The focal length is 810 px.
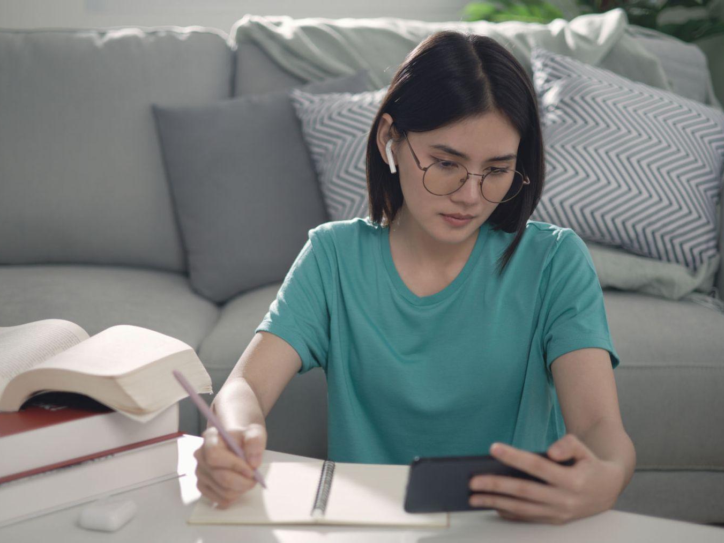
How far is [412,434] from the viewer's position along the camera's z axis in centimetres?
109

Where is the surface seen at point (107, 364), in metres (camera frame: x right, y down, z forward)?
(-0.23, 0.09, 0.73)

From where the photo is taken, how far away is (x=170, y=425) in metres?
0.80

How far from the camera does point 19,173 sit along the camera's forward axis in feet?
6.16

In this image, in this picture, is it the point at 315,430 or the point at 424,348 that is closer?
the point at 424,348

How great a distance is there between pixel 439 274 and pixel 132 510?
0.55m

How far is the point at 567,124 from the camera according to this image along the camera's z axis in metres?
1.79

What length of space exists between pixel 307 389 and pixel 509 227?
0.47 m

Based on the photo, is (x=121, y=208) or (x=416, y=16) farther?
(x=416, y=16)

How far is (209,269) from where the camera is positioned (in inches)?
70.0

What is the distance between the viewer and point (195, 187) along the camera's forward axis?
1806 mm

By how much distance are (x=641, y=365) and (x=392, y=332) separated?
53cm

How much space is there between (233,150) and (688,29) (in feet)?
5.04

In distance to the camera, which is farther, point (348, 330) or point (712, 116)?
point (712, 116)

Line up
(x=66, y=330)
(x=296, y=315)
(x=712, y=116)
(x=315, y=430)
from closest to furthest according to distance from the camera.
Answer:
(x=66, y=330) < (x=296, y=315) < (x=315, y=430) < (x=712, y=116)

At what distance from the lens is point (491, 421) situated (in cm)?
107

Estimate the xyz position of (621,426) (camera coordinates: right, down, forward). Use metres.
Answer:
(0.28, 0.17, 0.88)

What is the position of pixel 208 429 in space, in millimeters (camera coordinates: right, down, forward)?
(-147, 151, 770)

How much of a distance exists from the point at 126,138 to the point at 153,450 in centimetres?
129

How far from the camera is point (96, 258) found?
75.3 inches

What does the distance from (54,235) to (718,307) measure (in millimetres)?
1467

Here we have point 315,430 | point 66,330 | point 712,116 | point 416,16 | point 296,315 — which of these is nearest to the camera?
point 66,330

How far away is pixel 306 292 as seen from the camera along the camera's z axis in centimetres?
108
